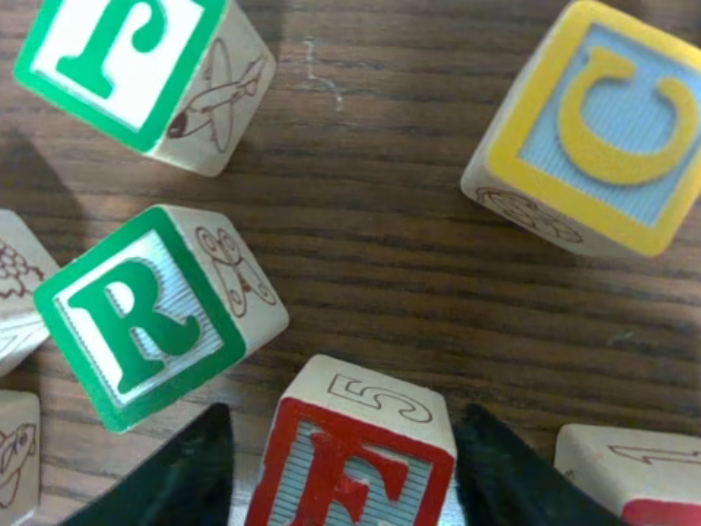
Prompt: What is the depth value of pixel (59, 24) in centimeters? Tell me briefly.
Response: 7.8cm.

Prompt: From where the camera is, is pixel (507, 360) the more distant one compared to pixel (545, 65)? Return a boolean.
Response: true

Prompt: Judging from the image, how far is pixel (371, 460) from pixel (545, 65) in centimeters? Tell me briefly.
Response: Around 6.6cm.

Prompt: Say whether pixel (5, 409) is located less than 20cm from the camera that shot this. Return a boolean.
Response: true

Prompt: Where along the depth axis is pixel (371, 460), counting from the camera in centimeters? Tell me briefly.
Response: The depth is 7.5cm.

